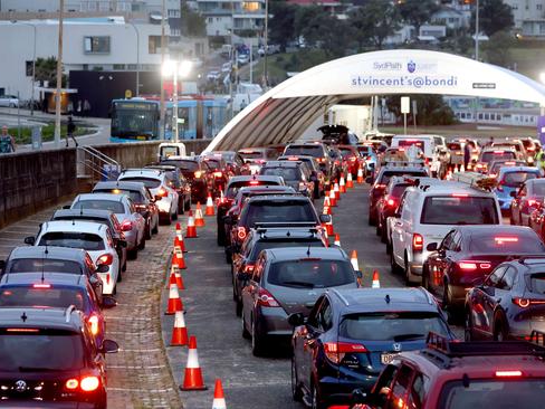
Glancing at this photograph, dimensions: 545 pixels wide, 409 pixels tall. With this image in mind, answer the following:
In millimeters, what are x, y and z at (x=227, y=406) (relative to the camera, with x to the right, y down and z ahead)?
(-483, 2152, 16782)

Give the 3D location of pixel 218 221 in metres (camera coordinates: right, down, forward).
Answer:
(-1.26, 0.40, 36.56)

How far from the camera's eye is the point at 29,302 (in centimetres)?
1811

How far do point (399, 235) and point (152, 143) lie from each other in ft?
132

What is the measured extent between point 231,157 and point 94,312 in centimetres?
3962

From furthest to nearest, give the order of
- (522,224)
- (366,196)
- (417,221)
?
(366,196), (522,224), (417,221)

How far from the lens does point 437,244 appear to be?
87.0 ft

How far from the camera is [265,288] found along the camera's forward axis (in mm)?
20141

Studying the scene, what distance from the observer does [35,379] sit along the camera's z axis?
13017 millimetres

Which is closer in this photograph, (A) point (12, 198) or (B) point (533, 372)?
(B) point (533, 372)

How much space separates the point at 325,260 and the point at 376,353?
17.2 feet

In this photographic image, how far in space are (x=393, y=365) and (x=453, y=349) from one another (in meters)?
0.88

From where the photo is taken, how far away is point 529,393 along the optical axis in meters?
9.60

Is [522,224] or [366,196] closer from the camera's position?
[522,224]

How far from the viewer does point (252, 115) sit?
240 feet

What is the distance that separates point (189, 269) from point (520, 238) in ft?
32.2

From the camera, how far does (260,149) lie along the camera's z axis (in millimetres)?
64250

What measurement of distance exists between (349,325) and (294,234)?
25.7ft

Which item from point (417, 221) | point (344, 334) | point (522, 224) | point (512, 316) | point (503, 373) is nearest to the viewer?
point (503, 373)

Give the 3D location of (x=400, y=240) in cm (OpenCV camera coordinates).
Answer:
(233, 66, 2859)

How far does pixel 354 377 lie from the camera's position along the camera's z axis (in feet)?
49.4

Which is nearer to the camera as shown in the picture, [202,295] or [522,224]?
[202,295]

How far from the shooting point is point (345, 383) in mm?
15039
